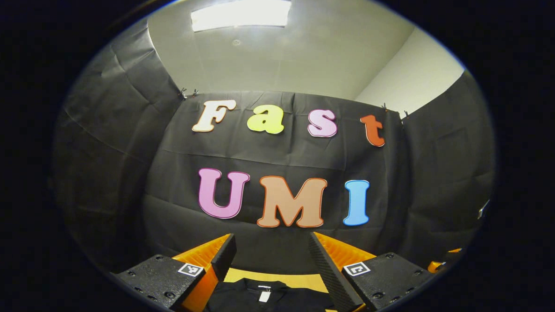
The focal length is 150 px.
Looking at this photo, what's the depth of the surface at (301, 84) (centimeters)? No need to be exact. 206 cm.
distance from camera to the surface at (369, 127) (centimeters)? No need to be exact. 79 cm.
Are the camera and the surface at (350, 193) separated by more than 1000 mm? No.
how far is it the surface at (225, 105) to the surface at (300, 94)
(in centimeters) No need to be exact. 53 cm.
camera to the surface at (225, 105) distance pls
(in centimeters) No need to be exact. 95 cm.
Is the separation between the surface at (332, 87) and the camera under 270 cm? Yes.
